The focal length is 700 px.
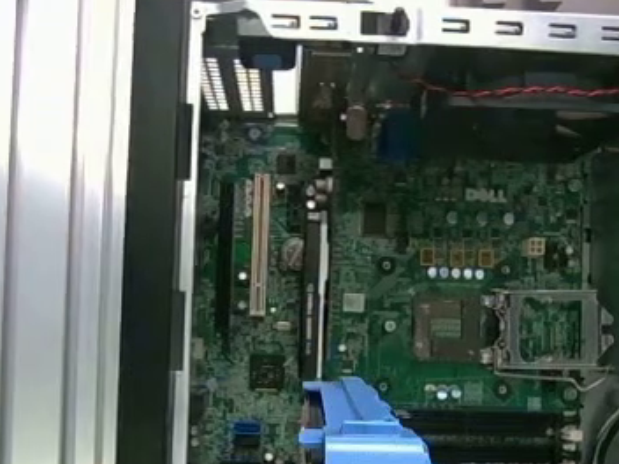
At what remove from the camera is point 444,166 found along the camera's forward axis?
44.2cm

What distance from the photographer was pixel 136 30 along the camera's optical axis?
284mm

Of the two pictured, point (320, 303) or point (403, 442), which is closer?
point (403, 442)

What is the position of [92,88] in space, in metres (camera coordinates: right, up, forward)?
(-0.141, 0.092, 0.464)

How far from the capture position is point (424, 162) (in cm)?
44.3

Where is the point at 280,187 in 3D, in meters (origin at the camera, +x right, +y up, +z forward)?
(-0.017, 0.026, 0.429)

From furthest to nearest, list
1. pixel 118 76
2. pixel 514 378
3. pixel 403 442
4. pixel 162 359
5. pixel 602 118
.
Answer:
pixel 118 76
pixel 514 378
pixel 602 118
pixel 162 359
pixel 403 442

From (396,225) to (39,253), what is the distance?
0.748 ft

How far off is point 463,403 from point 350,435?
0.323 m

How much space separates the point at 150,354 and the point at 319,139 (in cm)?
21.4

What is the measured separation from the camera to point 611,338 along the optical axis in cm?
40.2

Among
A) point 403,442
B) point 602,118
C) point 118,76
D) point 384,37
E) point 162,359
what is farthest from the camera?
point 118,76

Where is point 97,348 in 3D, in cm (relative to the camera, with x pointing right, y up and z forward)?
(-13.5, -7.5, 44.0)

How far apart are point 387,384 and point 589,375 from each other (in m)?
0.132

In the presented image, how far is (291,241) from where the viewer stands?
16.80 inches

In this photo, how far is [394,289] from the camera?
43.2cm

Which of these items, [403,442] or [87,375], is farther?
[87,375]

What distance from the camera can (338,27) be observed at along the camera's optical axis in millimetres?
288

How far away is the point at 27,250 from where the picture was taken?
44.8cm

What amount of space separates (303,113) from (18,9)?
0.204m

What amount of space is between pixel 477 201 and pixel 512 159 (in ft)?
0.198

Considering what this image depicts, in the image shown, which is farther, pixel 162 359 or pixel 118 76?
pixel 118 76

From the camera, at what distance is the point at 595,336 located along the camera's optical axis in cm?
40.5
